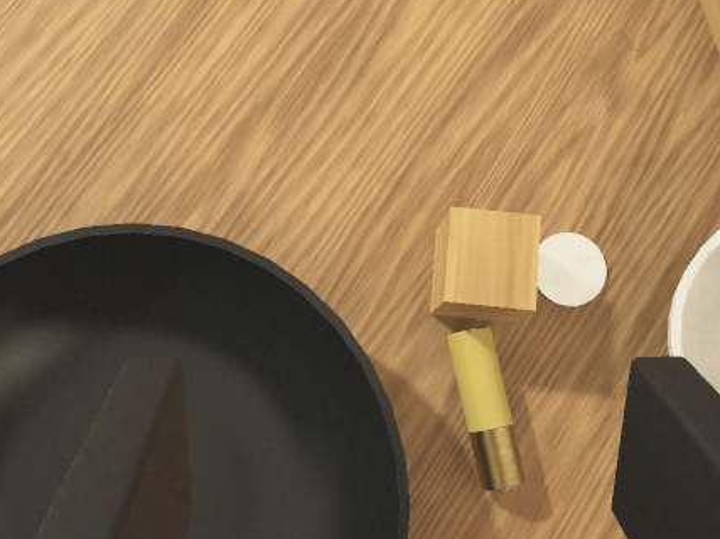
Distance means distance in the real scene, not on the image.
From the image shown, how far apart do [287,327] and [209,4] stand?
125 mm

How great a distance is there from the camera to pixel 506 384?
0.882ft

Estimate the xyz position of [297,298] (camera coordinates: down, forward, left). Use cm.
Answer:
(0.9, 23.9, 1.9)

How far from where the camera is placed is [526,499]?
0.263 meters

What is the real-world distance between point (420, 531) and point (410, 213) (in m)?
0.105

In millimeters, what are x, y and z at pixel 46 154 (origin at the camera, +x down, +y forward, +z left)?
(-40, 275, 108)

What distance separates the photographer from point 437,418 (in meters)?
0.266

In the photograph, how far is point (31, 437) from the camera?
0.254 metres

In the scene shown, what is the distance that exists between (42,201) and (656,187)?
0.213 metres

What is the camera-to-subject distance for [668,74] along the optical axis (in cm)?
29.1

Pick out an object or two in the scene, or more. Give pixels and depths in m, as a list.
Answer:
- battery (486, 410): 0.253 m
- block (486, 265): 0.243 m
- coin (570, 270): 0.274 m
- bowl (250, 388): 0.259 m

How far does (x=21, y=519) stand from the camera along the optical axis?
250 millimetres

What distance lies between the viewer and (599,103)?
11.33 inches

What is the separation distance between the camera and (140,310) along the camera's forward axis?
25.6cm

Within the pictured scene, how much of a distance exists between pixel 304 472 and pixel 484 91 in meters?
0.145
